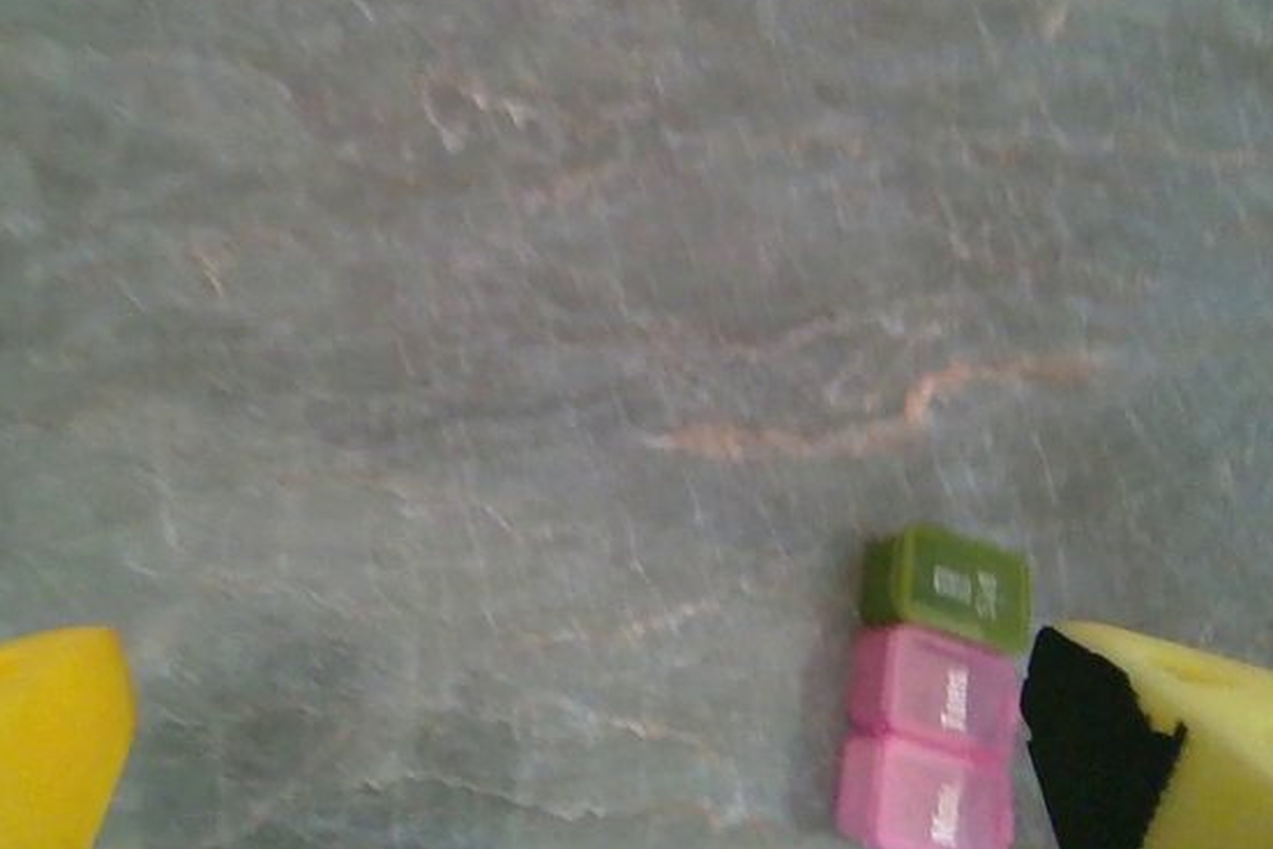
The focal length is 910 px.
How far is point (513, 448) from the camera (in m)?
0.259
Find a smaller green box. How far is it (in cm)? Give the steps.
Position in the image: (937, 577)
Endpoints: (865, 568), (1028, 599)
Span in the image = √((1028 - 865)² + (599 - 568)²) = 166 px
Actual span ≈ 4.5 cm
Depth = focal length · actual span / span in the image = 910 · 4.5 / 166 = 24.7 cm
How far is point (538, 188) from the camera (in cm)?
29.1
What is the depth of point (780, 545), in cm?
27.0
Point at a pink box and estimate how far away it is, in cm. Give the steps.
Position in the image: (923, 806)
Endpoints: (840, 784), (1010, 827)
Span in the image = √((1010 - 840)² + (827 - 784)²) = 175 px
Actual span ≈ 4.3 cm
Depth = focal length · actual span / span in the image = 910 · 4.3 / 175 = 22.4 cm
